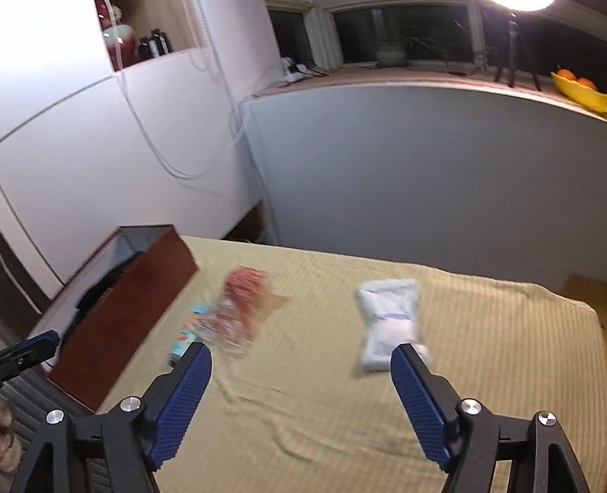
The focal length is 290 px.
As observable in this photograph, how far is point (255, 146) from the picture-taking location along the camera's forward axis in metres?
0.794

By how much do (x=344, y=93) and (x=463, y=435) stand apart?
0.658m

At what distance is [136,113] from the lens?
0.483 metres

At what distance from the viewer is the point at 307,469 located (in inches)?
7.85

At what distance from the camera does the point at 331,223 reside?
0.845m

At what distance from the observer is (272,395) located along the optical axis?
0.270 meters

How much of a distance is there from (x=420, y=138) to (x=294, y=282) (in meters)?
0.427

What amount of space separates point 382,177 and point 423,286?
40.1cm

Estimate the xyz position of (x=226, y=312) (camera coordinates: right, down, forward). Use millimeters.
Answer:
(-97, 82, 347)

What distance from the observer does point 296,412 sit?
0.250 meters

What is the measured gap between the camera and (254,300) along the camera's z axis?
35.0 centimetres

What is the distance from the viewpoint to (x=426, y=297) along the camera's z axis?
12.74 inches

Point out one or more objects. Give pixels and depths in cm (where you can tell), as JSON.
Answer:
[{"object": "blue packet", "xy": [187, 336]}, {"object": "box", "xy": [126, 320], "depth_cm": 34.2}, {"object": "white packet", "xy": [387, 320], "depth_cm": 29.9}, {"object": "red bag", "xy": [243, 310], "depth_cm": 34.0}]

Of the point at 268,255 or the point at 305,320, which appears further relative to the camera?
the point at 268,255

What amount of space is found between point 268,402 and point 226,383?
5.9 cm

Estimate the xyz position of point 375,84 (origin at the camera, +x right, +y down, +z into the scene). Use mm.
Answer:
(155, -353, 539)

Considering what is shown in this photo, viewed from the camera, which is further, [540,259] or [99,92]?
[540,259]

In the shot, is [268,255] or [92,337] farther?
[268,255]
